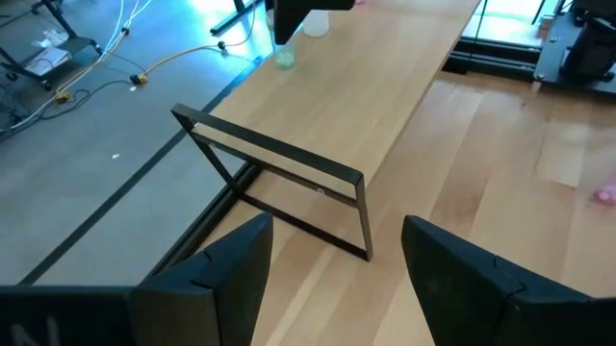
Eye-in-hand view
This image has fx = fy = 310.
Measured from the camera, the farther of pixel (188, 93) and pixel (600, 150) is pixel (188, 93).
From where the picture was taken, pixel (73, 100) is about 7.7 feet away.
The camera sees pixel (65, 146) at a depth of 6.6 feet.
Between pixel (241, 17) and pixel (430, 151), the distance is 9.2 feet.
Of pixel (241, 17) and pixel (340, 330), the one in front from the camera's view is pixel (340, 330).
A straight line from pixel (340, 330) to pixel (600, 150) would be 1.3 feet long.
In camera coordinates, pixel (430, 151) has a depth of 1.5 feet.
